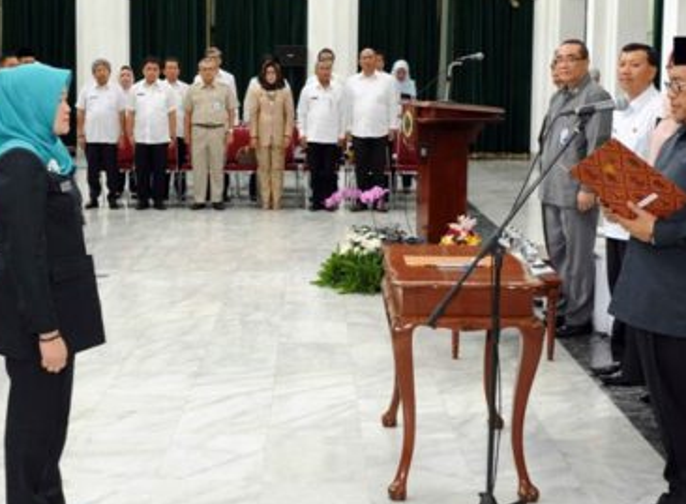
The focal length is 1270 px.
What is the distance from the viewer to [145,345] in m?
6.03

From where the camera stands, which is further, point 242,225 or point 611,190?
point 242,225

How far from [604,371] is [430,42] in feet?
34.8

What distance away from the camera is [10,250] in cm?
314

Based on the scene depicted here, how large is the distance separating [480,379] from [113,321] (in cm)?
212

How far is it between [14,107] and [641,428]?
8.85ft

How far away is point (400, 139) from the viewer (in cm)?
1156

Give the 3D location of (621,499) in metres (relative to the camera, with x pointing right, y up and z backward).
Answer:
(0.86, -0.76, -3.97)

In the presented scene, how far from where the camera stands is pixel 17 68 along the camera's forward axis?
3.19 metres

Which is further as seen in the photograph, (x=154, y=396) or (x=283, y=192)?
(x=283, y=192)

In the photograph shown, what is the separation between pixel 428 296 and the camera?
3813mm

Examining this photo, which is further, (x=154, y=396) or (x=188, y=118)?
(x=188, y=118)

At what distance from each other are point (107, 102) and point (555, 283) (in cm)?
655

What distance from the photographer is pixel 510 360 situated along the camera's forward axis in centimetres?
578

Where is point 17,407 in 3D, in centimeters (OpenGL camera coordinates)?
(-86, -41, -334)

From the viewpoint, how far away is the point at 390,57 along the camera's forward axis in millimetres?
15568

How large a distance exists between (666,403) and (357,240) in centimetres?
428

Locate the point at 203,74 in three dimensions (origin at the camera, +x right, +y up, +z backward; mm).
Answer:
(-1216, 1551, -10946)

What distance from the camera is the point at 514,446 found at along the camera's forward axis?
3914 millimetres

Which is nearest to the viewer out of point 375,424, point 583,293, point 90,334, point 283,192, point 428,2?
point 90,334

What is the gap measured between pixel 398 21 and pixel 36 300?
1272 cm

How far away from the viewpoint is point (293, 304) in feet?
23.1

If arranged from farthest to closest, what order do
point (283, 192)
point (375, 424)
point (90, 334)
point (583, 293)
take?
point (283, 192), point (583, 293), point (375, 424), point (90, 334)
